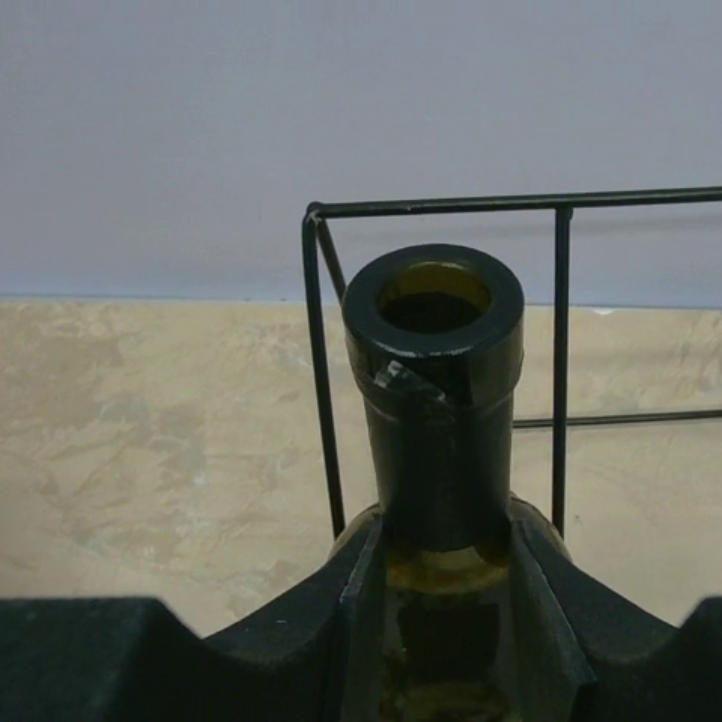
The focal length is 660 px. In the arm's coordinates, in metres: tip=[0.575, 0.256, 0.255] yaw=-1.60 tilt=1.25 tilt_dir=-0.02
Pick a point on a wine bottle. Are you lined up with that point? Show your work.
Wine bottle: pixel (436, 375)
Spot straight below the gripper: (449, 529)
Error right in the image ≈ 0.001 m
Error up in the image ≈ 0.007 m
Image right, in the arm's axes = (cos(yaw), sin(yaw)) = (cos(-1.60), sin(-1.60)) = (-0.029, -1.000)
Image up, in the arm's axes = (-sin(yaw), cos(yaw)) = (1.000, -0.029)
Move = error right · image right + error up · image up = 0.001 · (-0.029, -1.000) + 0.007 · (1.000, -0.029) = (0.007, -0.001) m
Target = tip + move = (0.575, 0.256) + (0.007, -0.001) = (0.582, 0.255) m
Distance to move = √(0.007² + (-0.001)²) = 0.007 m
Lined up (within 0.02 m)? 0.007 < 0.02, so yes
